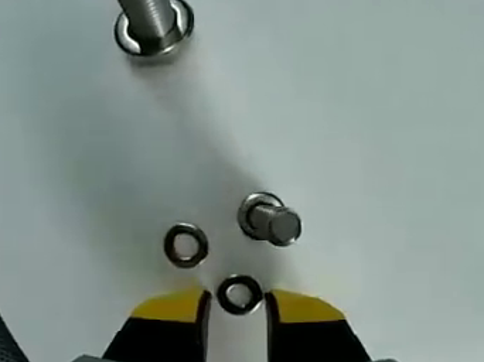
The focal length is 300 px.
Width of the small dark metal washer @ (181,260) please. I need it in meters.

0.019 meters

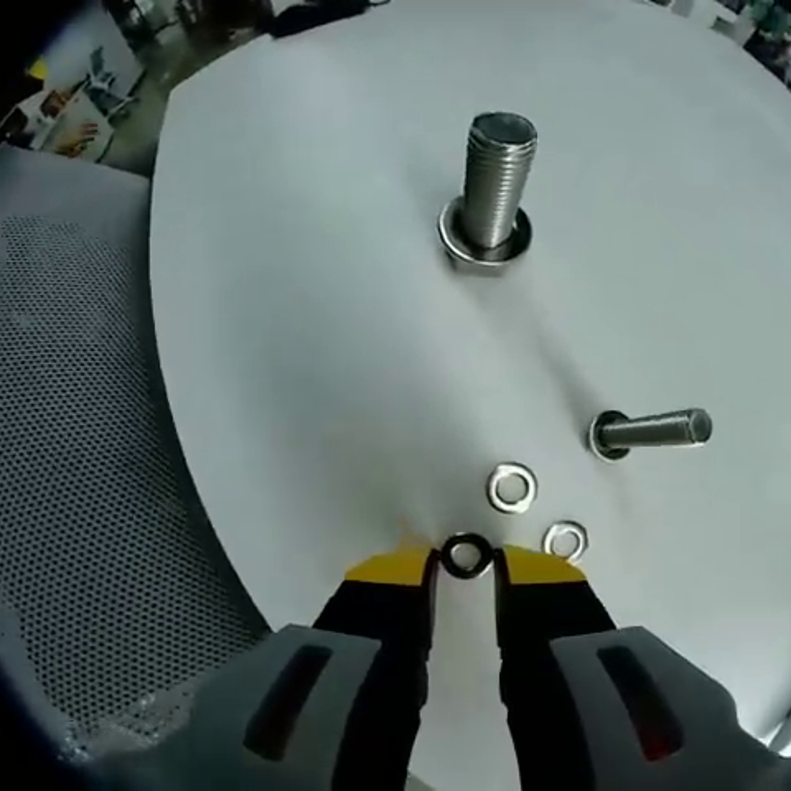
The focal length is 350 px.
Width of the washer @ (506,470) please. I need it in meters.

0.019 meters

